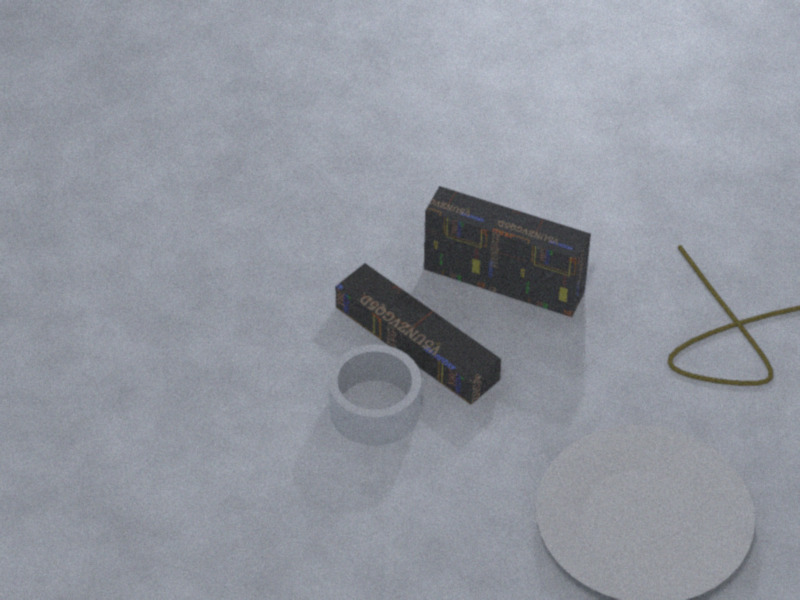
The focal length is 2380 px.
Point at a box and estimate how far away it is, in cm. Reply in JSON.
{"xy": [506, 251], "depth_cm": 250.4}
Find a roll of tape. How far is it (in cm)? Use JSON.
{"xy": [374, 369], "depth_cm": 246.7}
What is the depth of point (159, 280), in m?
2.569
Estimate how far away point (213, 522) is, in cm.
236.2
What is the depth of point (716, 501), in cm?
237.3
